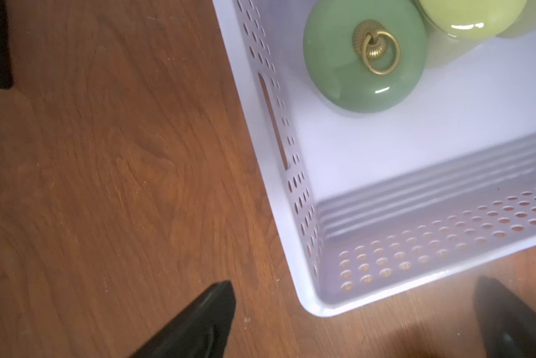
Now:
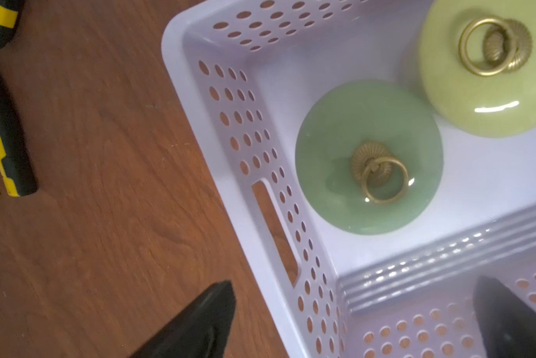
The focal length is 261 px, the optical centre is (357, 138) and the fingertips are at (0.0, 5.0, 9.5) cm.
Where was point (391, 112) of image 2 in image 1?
[388, 2]
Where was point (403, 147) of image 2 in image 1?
[396, 31]
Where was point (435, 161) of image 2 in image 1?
[419, 53]
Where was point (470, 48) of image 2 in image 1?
out of view
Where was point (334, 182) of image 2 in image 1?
[336, 58]
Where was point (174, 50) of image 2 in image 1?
out of view
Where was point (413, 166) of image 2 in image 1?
[403, 48]
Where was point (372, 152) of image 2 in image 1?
[371, 27]
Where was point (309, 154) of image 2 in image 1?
[315, 34]
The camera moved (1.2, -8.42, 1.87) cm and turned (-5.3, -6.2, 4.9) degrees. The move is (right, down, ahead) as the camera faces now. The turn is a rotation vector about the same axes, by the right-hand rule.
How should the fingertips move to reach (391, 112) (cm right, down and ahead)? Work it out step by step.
Match in image 1: (388, 2)
Lens distortion: small
Corrected for the turn = (388, 2) rotated by (5.3, 6.2, -4.9) degrees = (406, -37)
Shift in y = -37 - 112 = -149 px
Pixels from centre = -37 - 138 = -175 px
Depth = (focal length * move down - pixels from centre * move ahead) / shift = (261 * (-8.42) - (-175) * 1.87) / (-149) = (-2197.62 - (-327.25)) / (-149) = -1870.37 / (-149) = 12.6 cm
Right of the camera = (x - centre x) * depth / focal length = (391 - 357) * 12.6 / 261 = 1.6 cm
Down from the camera = (y - centre y) * depth / focal length = (112 - 138) * 12.6 / 261 = -1.3 cm
Offset = (right, down, depth) - fingertips = (1.6, -1.3, 12.6) - (0.0, 5.0, 9.5) = (1.6, -6.3, 3.1) cm
Between the fingers? no
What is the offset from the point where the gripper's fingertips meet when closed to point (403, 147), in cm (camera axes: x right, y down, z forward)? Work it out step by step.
Match in image 1: (396, 31)
Lens distortion: small
Corrected for the turn = (396, 31) rotated by (5.3, 6.2, -4.9) degrees = (417, -6)
Shift in y = -6 - 147 = -153 px
Pixels from centre = -6 - 138 = -144 px
Depth = (focal length * move down - pixels from centre * move ahead) / shift = (261 * (-8.42) - (-144) * 1.87) / (-153) = (-2197.62 - (-269.28)) / (-153) = -1928.34 / (-153) = 12.6 cm
Right of the camera = (x - centre x) * depth / focal length = (403 - 357) * 12.6 / 261 = 2.2 cm
Down from the camera = (y - centre y) * depth / focal length = (147 - 138) * 12.6 / 261 = 0.4 cm
Offset = (right, down, depth) - fingertips = (2.2, 0.4, 12.6) - (0.0, 5.0, 9.5) = (2.2, -4.6, 3.1) cm
Between the fingers? no
